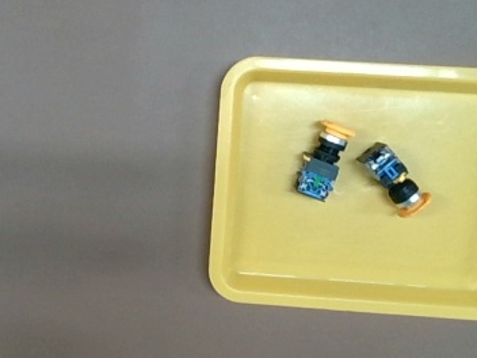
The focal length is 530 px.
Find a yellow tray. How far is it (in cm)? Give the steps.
Location: (468, 130)
Opposite edges: (372, 311), (390, 66)
Apparent size = √((390 - 372)² + (311 - 66)²) = 246 px
Actual size ≈ 26.0 cm
Depth = focal length × actual size / apparent size = 530 × 26.0 / 246 = 56.0 cm
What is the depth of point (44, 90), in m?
0.58
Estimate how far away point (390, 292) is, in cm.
58.2
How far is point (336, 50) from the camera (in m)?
0.54
